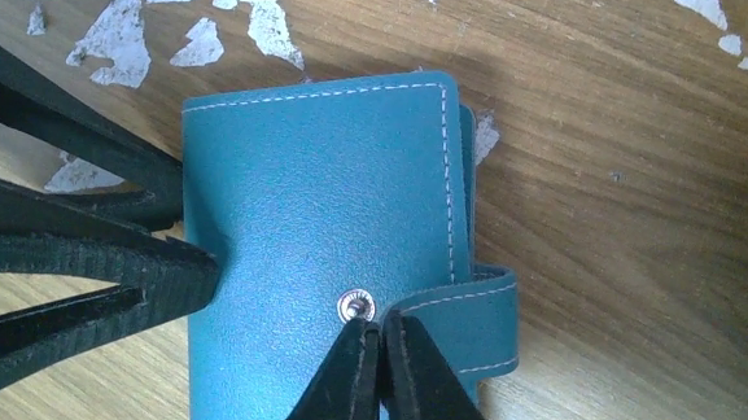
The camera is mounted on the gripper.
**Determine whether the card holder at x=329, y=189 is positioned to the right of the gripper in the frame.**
no

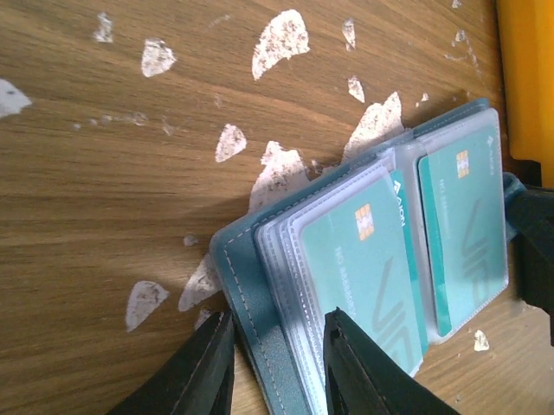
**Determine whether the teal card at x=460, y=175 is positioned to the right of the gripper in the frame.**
yes

